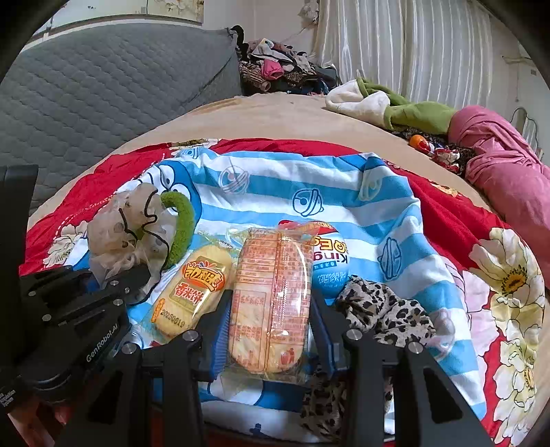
- whats closer to the camera point <333, 141> or point <253, 86>
- The closer one is point <333, 141>.
- whats closer to the camera point <349, 192> or point <308, 388>
- The closer one is point <308, 388>.
- whats closer to the camera point <171, 394> or point <262, 192>
- The closer one is point <171, 394>.
- How far away from the viewer does point <174, 211> sit?
- Looks like 20.7 cm.
